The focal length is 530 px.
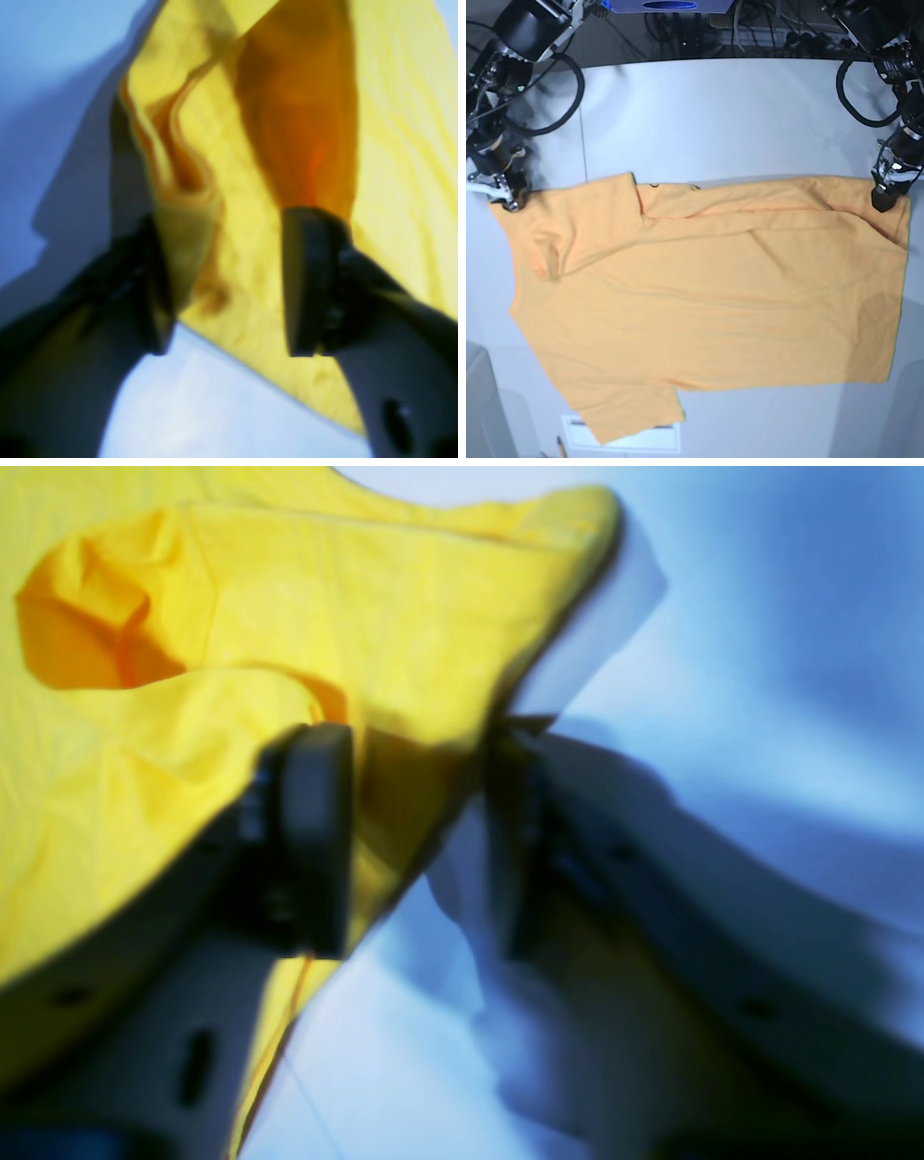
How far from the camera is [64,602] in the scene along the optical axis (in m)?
0.184

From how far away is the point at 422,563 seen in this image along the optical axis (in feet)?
0.428

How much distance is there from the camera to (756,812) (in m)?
0.109

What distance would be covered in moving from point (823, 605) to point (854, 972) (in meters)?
0.065

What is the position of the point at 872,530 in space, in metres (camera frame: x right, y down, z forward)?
(0.068, -0.047, 0.095)

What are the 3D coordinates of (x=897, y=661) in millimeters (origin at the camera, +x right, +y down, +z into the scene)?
(72, -25, 95)

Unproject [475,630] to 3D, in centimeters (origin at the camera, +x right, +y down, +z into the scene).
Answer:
(0.2, -4.0, 11.8)

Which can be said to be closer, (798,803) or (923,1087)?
(923,1087)

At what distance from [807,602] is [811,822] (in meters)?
0.039

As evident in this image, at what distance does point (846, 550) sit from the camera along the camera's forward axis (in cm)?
9.7

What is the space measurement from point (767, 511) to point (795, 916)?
7.5cm

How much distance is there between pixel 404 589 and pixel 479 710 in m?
0.040

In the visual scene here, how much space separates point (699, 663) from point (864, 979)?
6.5cm

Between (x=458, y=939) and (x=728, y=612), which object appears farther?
(x=458, y=939)

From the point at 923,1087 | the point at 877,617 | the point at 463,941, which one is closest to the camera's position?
the point at 923,1087

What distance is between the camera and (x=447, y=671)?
0.395 ft

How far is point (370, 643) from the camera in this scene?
13.2 centimetres

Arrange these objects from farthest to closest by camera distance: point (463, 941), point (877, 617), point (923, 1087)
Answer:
1. point (463, 941)
2. point (877, 617)
3. point (923, 1087)

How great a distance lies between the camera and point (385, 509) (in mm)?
143

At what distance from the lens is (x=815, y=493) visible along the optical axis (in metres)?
0.099

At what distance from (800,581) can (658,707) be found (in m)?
0.031

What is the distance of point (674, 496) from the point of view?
11.0cm
